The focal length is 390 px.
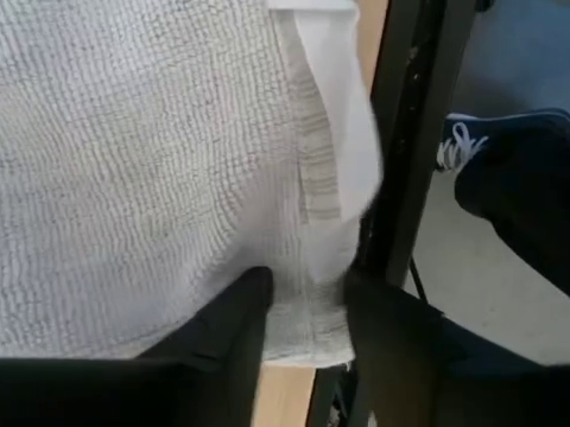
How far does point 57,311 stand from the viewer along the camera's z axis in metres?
0.105

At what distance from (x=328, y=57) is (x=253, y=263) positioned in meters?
0.053

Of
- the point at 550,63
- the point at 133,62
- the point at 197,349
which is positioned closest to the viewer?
the point at 197,349

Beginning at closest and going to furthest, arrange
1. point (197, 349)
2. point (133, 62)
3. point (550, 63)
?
point (197, 349) → point (133, 62) → point (550, 63)

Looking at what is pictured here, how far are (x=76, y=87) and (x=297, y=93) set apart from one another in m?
0.051

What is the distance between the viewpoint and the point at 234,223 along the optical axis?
3.78 inches

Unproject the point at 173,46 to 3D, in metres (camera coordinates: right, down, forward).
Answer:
(-0.025, -0.037, 0.084)

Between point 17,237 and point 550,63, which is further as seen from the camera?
point 550,63

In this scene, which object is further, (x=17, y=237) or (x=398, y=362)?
(x=17, y=237)

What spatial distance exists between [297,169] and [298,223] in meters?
0.014

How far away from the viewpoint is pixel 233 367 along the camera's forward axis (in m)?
0.061

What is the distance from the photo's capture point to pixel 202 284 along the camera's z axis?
102mm

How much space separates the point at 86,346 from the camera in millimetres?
109

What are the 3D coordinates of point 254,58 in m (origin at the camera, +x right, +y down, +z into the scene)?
(-0.007, -0.035, 0.086)

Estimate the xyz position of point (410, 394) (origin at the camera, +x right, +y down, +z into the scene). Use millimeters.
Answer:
(21, 31, 67)

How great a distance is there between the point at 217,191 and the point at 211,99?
2.2cm

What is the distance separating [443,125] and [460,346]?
0.053 meters

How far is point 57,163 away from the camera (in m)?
0.090

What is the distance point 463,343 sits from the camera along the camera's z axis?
65mm

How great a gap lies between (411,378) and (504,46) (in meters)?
0.772

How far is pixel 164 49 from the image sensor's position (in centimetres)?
8.3

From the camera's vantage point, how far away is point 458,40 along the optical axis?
8.8cm
